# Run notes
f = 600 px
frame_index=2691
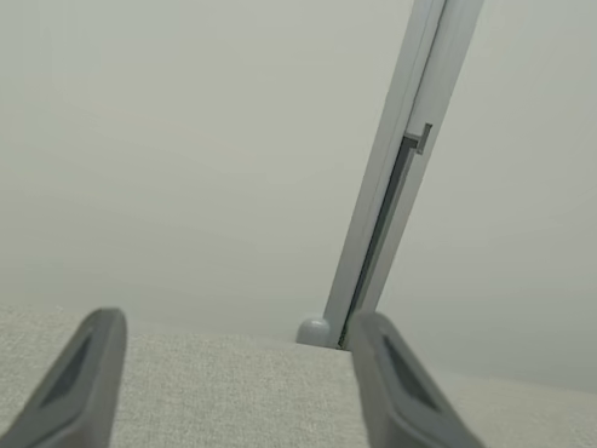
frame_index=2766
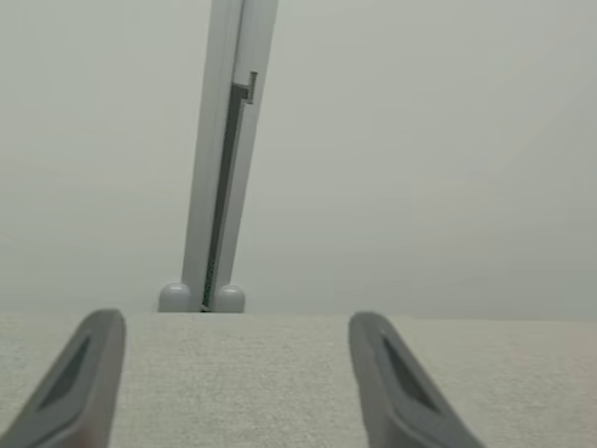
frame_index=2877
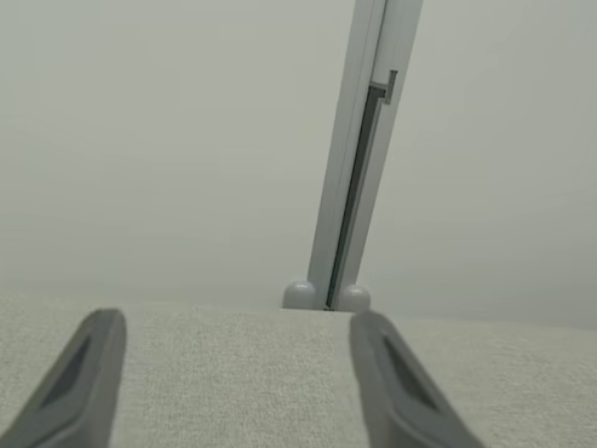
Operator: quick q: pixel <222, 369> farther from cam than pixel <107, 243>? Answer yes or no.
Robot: No.
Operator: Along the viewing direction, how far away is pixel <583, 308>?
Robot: 82.2 cm.
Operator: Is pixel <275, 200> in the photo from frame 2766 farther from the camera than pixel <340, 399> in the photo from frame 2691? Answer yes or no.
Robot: Yes.
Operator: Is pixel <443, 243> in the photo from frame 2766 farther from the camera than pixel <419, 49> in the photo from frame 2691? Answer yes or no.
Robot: Yes.
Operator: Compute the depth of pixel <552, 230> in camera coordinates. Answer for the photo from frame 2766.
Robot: 86.5 cm.
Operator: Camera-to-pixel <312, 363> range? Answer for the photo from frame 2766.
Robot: 38.8 cm.
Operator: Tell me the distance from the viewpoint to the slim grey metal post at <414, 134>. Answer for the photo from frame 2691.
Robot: 71.3 cm.
